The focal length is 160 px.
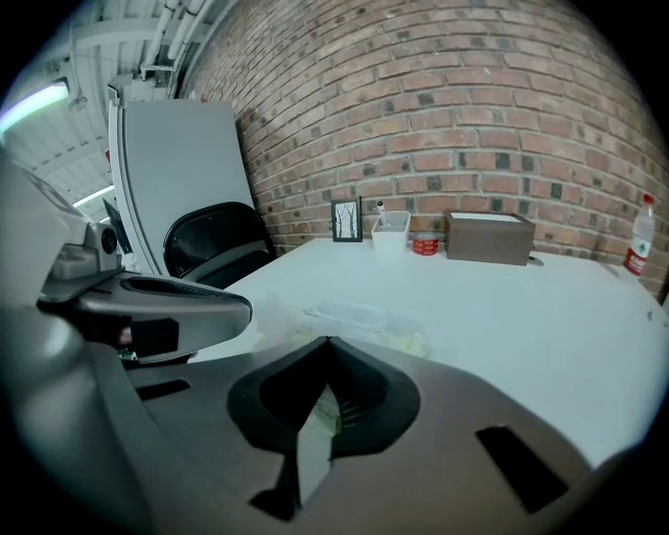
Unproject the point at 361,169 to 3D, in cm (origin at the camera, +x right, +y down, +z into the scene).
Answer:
(9.3, -29.5, 45.1)

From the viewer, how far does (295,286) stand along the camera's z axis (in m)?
0.35

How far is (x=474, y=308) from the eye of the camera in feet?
0.60

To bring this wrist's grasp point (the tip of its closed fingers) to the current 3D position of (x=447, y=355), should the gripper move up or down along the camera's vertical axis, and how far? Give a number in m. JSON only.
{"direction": "down", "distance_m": 0.054}

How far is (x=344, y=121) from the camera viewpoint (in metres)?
0.40

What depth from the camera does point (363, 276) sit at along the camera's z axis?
334 mm

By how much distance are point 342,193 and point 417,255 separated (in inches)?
12.93

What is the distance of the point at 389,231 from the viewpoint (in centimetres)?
42.7

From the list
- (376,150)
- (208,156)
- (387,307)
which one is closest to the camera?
(387,307)

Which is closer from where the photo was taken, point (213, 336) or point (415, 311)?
point (213, 336)

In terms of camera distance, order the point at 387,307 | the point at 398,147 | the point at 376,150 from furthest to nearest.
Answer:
the point at 376,150 → the point at 398,147 → the point at 387,307

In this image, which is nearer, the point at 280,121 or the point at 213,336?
the point at 213,336

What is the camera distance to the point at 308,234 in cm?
70.0

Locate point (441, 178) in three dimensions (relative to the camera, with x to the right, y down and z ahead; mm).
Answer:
(295, -228, 342)

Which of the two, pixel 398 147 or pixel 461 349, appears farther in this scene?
pixel 398 147

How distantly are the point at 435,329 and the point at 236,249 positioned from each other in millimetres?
732

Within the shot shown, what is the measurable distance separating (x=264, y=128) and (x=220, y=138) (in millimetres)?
208

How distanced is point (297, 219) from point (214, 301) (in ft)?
2.15

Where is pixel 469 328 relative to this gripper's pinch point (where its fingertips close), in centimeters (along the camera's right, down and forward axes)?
(19.0, 3.4, 5.3)

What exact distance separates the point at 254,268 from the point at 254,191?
43.2 centimetres

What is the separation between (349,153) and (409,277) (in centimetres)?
42.1

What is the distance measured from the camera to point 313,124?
449mm

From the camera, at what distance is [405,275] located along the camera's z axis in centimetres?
30.5

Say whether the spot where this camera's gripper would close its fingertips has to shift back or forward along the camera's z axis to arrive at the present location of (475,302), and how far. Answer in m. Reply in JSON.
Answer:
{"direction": "forward", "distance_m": 0.086}

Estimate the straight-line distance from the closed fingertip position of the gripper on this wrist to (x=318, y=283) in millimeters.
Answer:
238

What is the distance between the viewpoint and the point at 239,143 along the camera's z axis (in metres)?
0.67

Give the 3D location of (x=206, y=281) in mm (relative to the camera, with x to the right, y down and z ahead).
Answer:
(-489, 74, 518)
